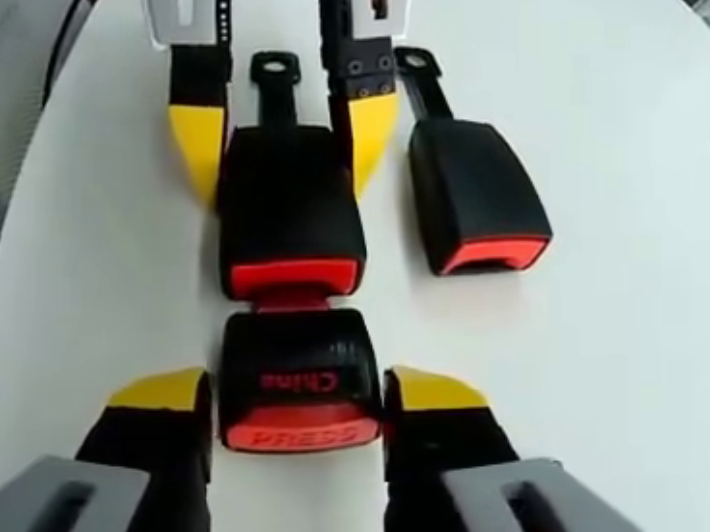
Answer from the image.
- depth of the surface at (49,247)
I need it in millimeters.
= 140
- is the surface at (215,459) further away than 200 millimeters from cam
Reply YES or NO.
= NO
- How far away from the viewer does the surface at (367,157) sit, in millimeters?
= 159
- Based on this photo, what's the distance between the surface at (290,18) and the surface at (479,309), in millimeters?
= 224
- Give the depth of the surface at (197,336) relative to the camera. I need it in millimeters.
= 142
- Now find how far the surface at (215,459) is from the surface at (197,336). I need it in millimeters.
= 47
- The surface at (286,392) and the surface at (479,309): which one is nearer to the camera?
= surface at (286,392)
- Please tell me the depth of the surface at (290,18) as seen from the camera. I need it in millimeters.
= 243
